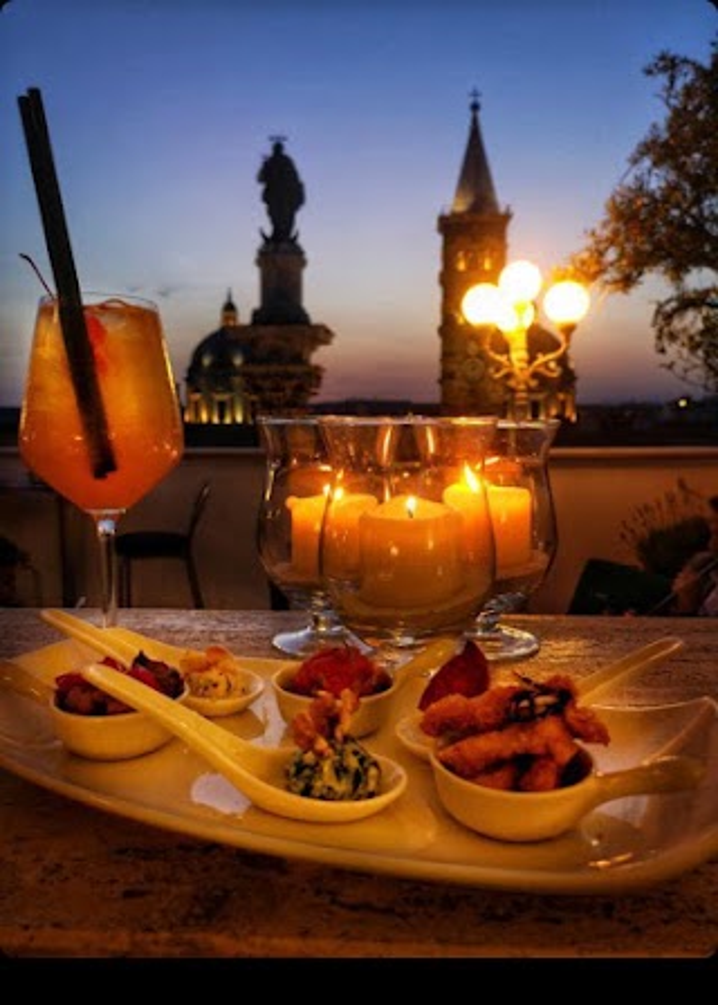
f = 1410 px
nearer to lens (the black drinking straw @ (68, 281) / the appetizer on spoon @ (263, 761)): appetizer on spoon
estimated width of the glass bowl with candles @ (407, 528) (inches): 3.5
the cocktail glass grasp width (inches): 3.4
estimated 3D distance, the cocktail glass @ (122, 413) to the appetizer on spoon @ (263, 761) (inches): 10.1
